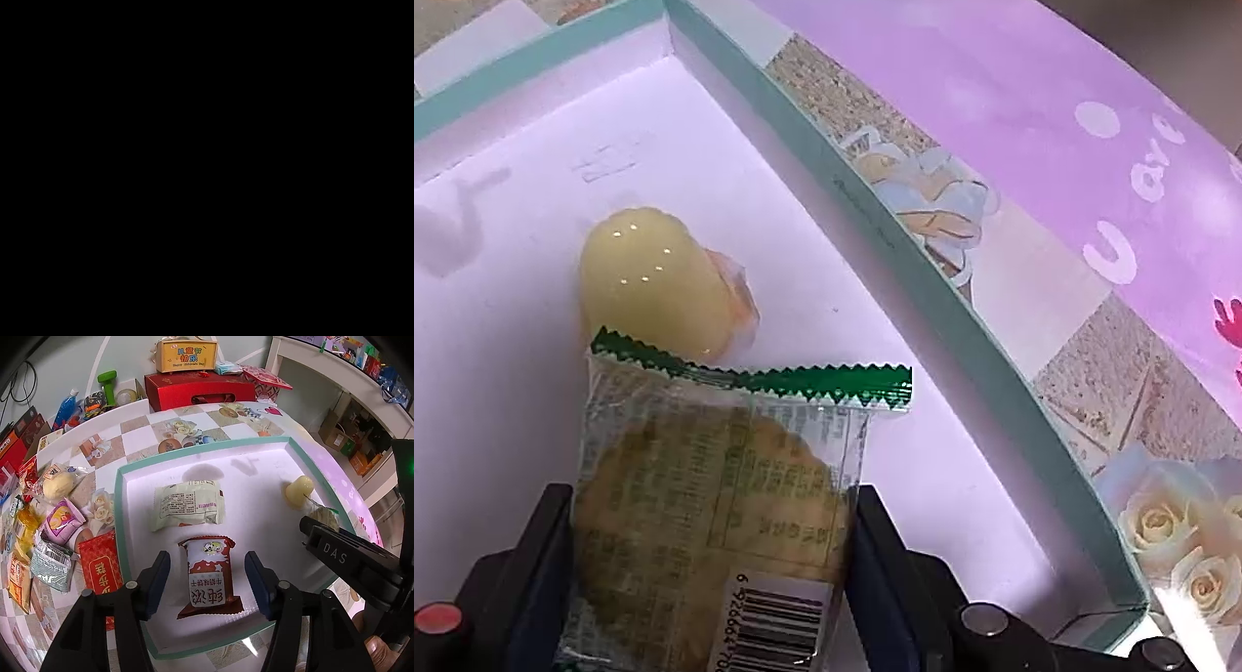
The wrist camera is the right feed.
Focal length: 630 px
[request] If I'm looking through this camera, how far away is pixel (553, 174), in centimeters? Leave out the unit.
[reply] 18.8
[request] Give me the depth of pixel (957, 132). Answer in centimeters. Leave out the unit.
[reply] 20.4
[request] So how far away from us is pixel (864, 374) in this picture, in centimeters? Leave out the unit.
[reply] 12.7
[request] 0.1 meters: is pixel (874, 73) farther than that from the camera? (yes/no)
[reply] Yes.
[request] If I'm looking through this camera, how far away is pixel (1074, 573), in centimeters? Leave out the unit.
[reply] 13.7
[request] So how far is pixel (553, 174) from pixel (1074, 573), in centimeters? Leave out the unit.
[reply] 19.3
